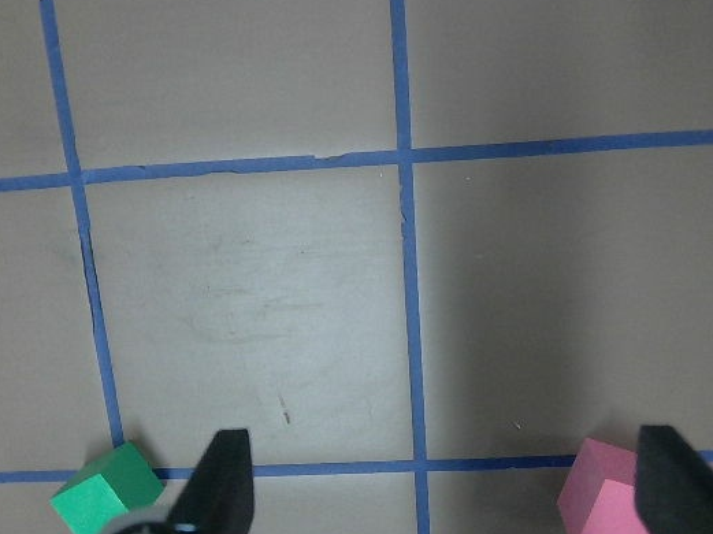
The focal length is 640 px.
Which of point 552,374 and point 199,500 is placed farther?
point 552,374

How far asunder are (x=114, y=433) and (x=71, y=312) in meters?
0.101

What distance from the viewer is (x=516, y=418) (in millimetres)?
475

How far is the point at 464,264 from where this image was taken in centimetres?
45.7

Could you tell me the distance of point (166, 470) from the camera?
0.515 m

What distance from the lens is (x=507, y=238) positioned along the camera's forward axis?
45.0cm

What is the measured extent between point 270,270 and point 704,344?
32.0 cm

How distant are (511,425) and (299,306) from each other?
0.184 meters

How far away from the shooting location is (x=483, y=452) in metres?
0.483

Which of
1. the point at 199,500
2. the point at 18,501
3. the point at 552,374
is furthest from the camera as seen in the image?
the point at 18,501

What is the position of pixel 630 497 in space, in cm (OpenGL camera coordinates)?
(18.3, -15.5, -41.4)

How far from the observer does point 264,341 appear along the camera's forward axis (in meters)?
0.485

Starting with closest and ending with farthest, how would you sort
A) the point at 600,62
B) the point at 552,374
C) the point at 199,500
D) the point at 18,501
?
the point at 199,500, the point at 600,62, the point at 552,374, the point at 18,501

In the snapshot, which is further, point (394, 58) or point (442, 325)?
point (442, 325)

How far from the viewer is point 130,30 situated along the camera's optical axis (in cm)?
45.1

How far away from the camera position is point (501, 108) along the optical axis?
1.421 ft

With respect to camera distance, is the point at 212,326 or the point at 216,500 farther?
the point at 212,326

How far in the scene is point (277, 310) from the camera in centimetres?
47.9

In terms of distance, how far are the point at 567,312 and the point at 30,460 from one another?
0.438 metres

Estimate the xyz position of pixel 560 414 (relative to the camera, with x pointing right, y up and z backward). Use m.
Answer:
(0.153, -0.111, -0.471)

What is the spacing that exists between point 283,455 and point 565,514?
0.717 ft

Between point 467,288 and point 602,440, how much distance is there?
0.158 meters

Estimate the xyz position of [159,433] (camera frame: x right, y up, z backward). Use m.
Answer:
(-0.154, -0.131, -0.509)
